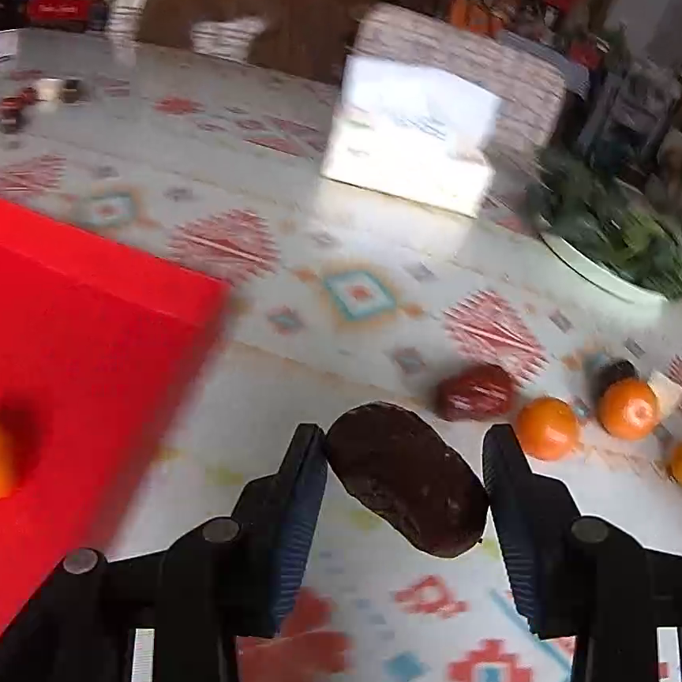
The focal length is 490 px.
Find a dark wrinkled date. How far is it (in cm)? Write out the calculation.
Pixel: (479, 392)
Edges: (474, 366), (476, 419)
Apparent size = sqrt((476 - 474)^2 + (419 - 366)^2) = 53 px
True size: about 2.7 cm
Distance = focal length * true size / apparent size = 490 * 2.7 / 53 = 25.0 cm
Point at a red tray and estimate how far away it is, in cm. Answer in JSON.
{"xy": [72, 335], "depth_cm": 19.8}
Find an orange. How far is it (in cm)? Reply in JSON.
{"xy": [545, 428], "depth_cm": 23.1}
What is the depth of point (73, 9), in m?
1.712
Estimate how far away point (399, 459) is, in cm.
10.9
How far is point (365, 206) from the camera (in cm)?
38.9
